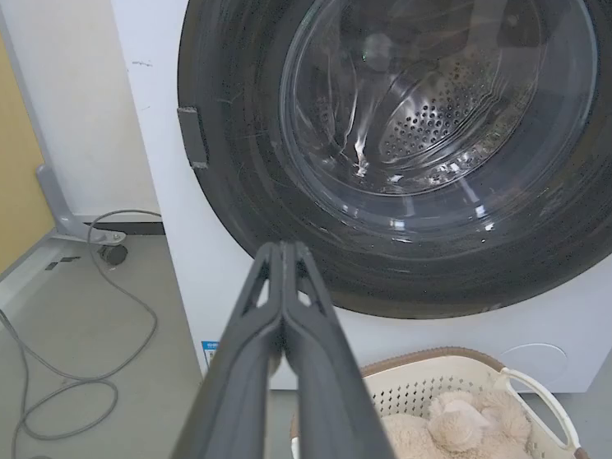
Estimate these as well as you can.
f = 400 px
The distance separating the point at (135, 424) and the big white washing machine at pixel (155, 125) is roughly 50.4 centimeters.
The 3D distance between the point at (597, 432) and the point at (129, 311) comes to 88.9 centimeters.
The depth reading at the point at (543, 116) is 44.1 centimeters.
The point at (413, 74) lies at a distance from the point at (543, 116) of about 14.9 centimeters.
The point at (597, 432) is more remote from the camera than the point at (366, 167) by 11.6 centimeters.
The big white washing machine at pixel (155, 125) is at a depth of 42.2 centimeters.
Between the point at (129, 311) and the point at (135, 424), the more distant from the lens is the point at (129, 311).
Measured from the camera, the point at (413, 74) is 43.9 centimeters away.
